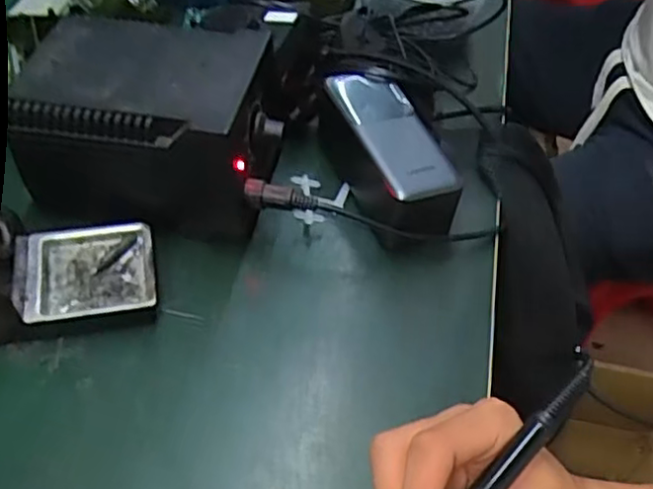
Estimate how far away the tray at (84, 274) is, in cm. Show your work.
Edges: (11, 281), (155, 268)
Real span: about 8.8 cm
Span in pixels = sqrt((155 - 11)^2 + (281 - 268)^2) = 145 px
Focal length: about 670 px
Depth = focal length * real span / span in pixels = 670 * 8.8 / 145 = 40.7 cm
